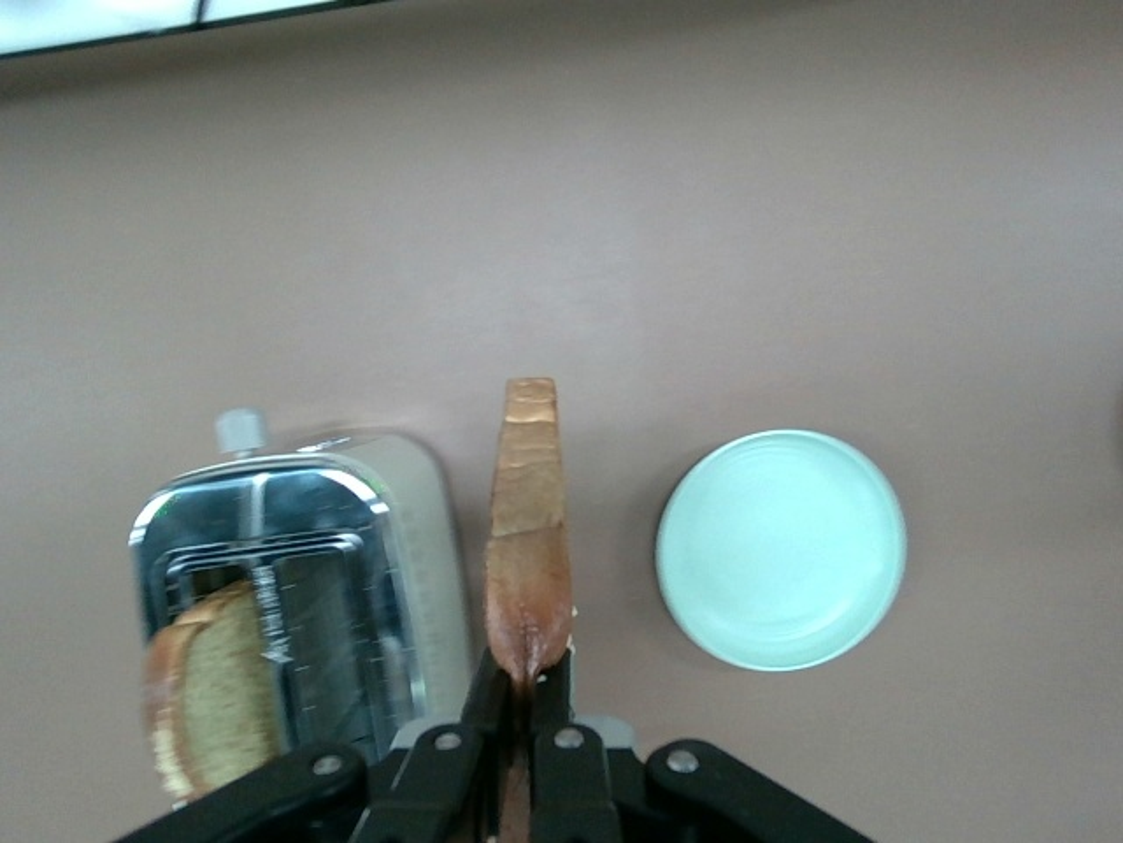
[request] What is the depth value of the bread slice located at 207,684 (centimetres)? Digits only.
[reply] 36.3
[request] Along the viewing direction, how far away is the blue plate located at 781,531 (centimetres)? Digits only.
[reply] 56.6
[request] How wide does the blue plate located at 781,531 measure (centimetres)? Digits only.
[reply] 20.3
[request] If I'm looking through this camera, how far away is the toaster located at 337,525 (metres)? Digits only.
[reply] 0.381
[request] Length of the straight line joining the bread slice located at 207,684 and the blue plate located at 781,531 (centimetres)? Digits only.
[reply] 42.7
